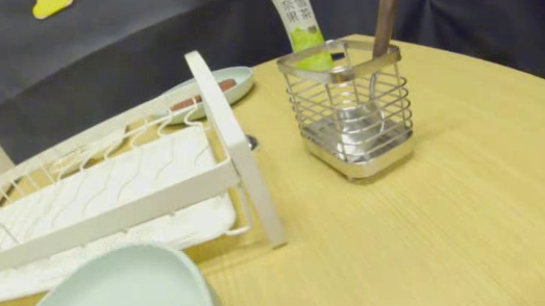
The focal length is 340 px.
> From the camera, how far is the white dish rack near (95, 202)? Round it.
0.34 metres.
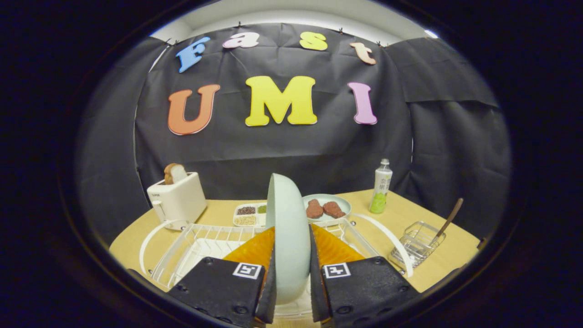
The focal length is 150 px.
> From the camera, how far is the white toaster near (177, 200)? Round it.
0.31 metres.
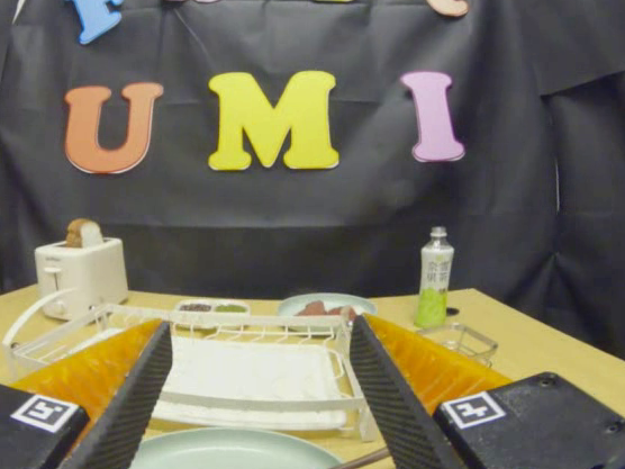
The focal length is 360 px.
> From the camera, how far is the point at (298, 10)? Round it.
0.91 metres.
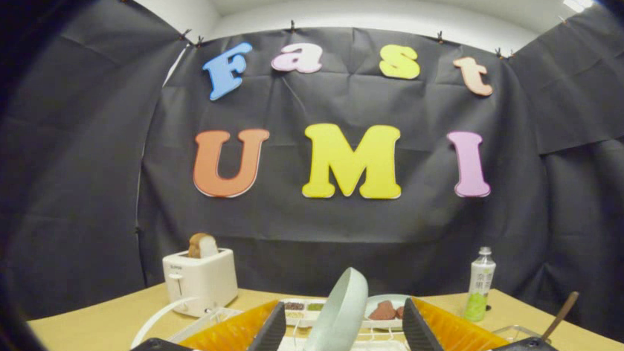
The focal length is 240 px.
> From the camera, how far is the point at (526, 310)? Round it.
0.33 metres.
